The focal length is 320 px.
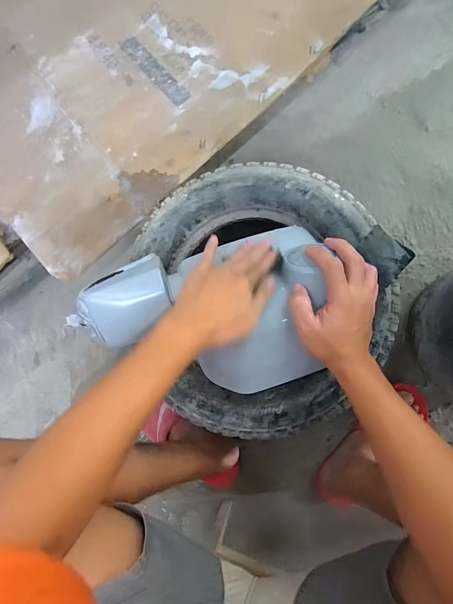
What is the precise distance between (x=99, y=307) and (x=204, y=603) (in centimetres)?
38.5

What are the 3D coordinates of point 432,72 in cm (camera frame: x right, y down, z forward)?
(43.2, -48.3, 67.3)

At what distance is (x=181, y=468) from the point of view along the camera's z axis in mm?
528

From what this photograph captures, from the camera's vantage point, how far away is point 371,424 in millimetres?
330

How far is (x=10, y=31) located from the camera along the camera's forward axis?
59.4 cm

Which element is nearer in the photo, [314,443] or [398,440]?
[398,440]

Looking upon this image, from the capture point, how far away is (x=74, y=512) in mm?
250

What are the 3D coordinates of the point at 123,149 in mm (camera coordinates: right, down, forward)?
(-180, -265, 558)

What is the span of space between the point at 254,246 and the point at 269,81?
0.321 meters

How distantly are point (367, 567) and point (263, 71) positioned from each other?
2.325 feet

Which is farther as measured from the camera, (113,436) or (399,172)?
(399,172)

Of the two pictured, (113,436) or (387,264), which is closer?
(113,436)

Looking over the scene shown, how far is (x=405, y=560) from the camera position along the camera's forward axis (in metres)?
0.316

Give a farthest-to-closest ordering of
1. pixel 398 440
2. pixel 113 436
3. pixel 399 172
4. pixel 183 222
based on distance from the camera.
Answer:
pixel 399 172, pixel 183 222, pixel 398 440, pixel 113 436

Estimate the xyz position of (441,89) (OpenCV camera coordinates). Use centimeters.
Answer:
(44.9, -44.4, 66.8)

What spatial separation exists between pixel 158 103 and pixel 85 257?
300 millimetres

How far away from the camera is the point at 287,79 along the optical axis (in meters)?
0.541

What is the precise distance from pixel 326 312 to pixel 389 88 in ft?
2.033

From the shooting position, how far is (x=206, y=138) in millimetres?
548

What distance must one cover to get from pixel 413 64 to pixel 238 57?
408mm

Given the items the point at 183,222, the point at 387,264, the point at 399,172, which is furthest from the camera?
the point at 399,172

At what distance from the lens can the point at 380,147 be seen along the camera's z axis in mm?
693

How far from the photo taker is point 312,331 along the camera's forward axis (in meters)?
0.367
